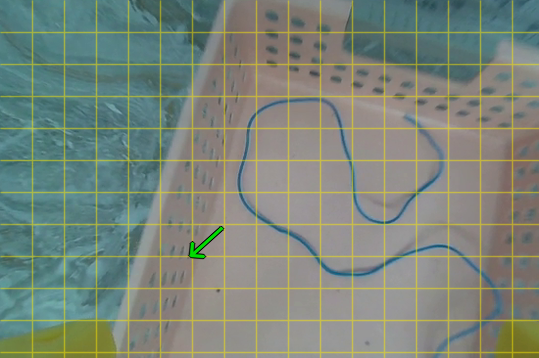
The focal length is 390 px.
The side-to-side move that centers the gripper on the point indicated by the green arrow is 69 millimeters to the left.
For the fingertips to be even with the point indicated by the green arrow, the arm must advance 129 millimeters.
